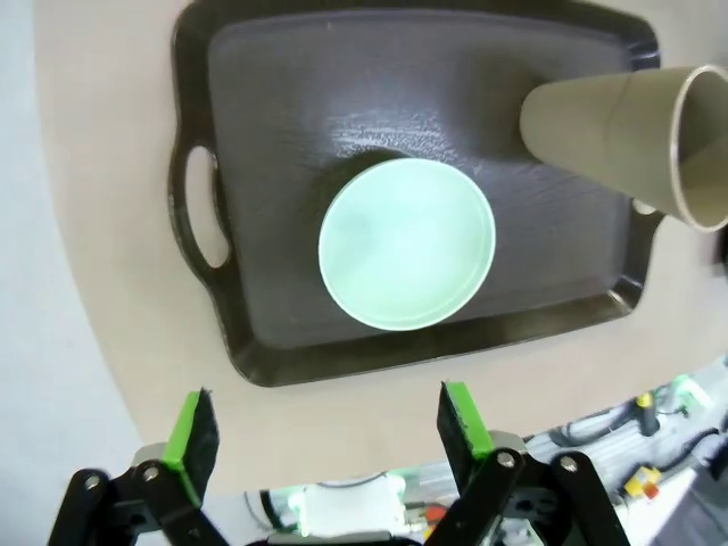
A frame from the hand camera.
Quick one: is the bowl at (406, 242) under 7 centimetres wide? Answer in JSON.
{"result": false}
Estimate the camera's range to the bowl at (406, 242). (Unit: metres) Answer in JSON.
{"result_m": 0.280}
